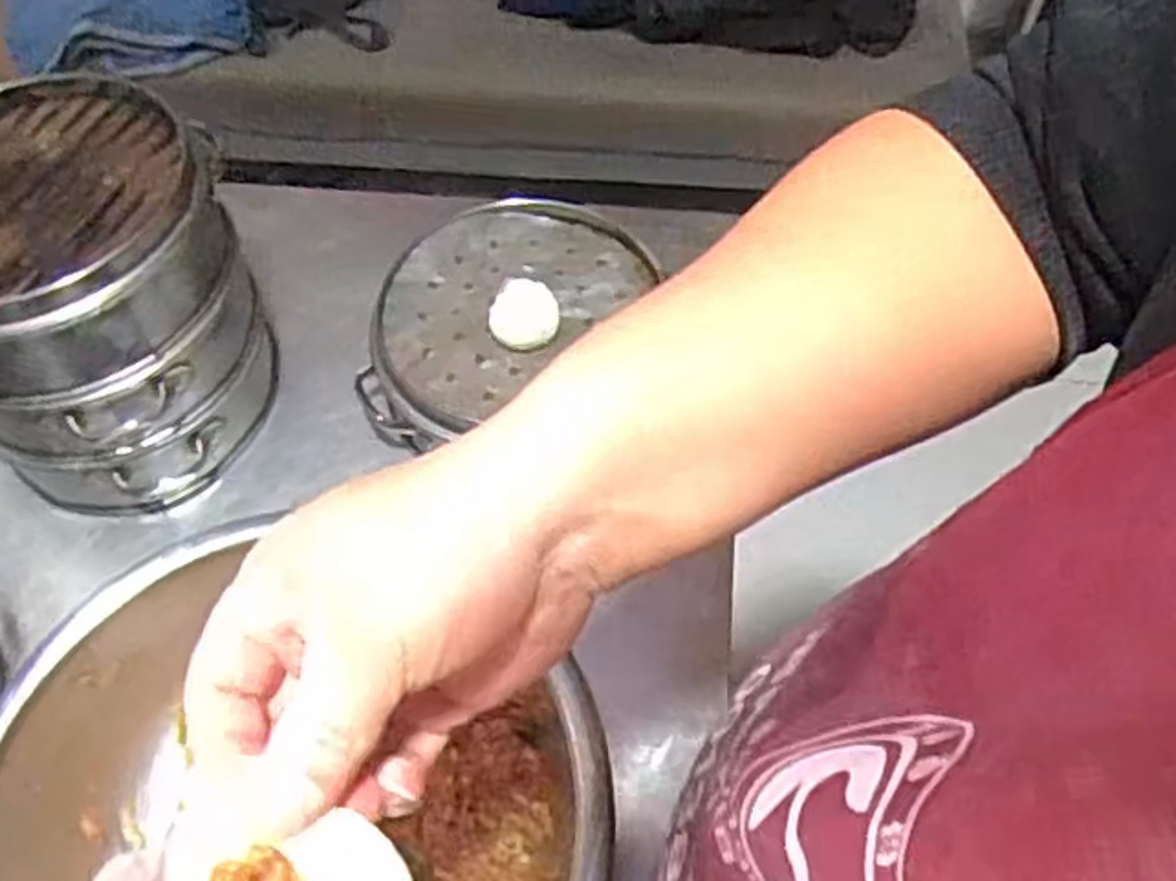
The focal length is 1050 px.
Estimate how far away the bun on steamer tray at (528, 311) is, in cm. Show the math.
Endpoints: (523, 277), (523, 352)
Actual size ≈ 4.7 cm
Size in pixels = 352 - 277 = 75 px
Distance = focal length × actual size / size in pixels = 1050 × 4.7 / 75 = 65.8 cm
